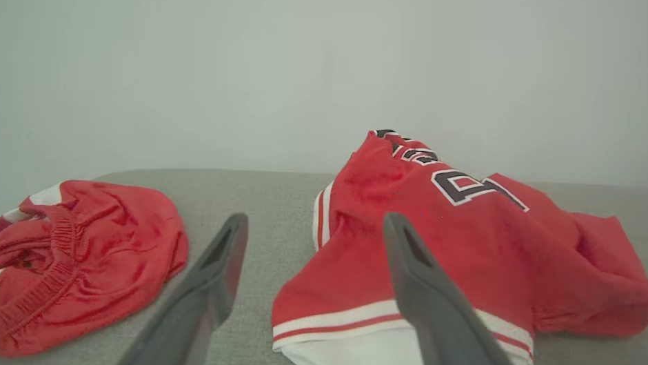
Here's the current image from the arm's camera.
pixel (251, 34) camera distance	55.9 centimetres.
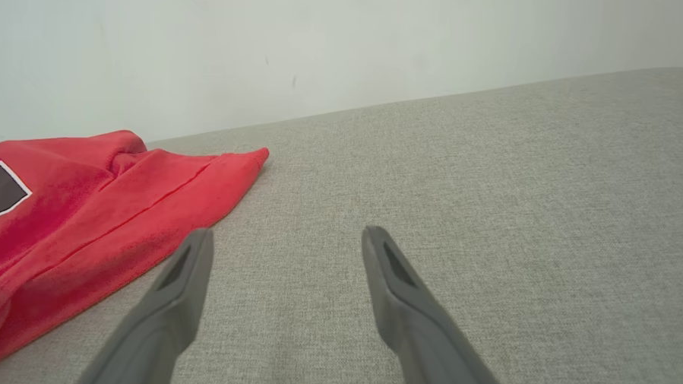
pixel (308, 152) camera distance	33.3 centimetres.
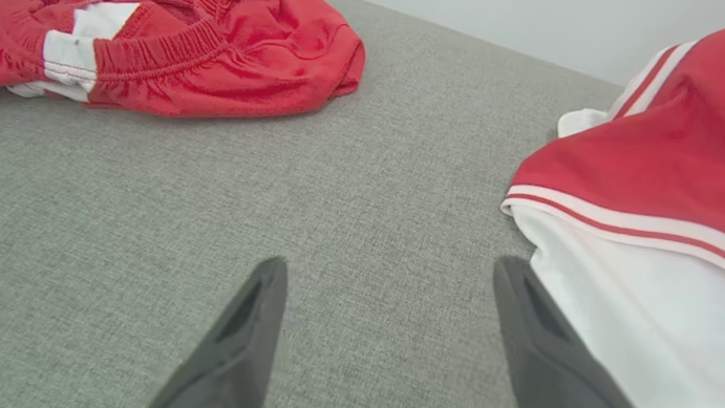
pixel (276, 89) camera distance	27.6 centimetres.
